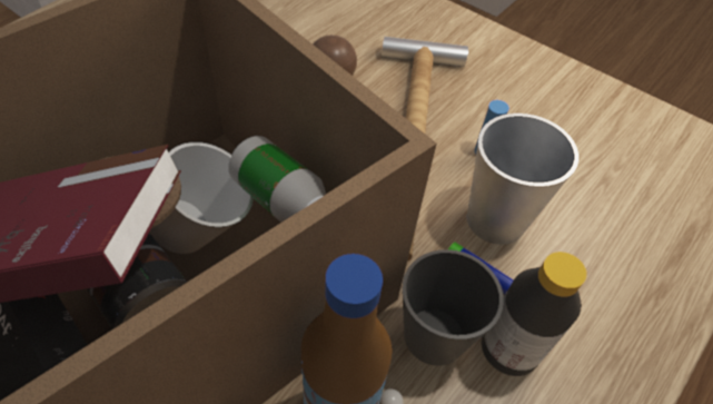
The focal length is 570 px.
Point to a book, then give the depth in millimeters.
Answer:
(33,236), 337 millimeters

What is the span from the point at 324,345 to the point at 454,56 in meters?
0.51

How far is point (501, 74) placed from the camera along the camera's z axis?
0.76 m

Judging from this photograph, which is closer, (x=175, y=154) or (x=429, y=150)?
(x=429, y=150)

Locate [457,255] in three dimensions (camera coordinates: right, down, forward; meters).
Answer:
(0.085, 0.045, 0.487)

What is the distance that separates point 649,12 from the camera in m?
2.29

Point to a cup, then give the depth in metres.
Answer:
[201, 199], 0.551 metres

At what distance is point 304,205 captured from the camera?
0.44 m

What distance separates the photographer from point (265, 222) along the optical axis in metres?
0.59

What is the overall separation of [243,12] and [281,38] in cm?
5.5

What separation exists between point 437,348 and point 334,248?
0.15m

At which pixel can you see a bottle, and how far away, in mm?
(345,355), 337 mm

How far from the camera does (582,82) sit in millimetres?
760

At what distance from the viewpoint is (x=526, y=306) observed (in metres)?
0.44

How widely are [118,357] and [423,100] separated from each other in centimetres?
49.6

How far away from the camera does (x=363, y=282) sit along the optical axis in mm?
299

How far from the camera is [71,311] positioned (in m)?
0.52

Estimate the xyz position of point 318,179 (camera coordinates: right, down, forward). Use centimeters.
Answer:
(-3.1, -1.8, 46.0)
